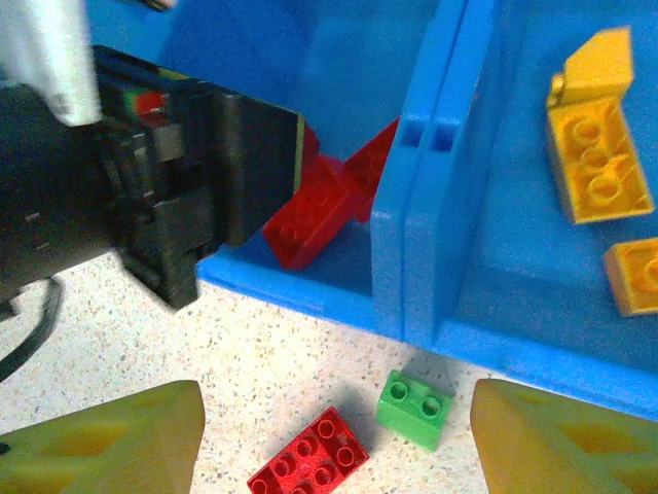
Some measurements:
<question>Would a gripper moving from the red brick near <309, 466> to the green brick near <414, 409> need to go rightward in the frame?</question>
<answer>yes</answer>
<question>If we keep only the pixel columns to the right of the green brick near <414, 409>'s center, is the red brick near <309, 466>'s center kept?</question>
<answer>no</answer>
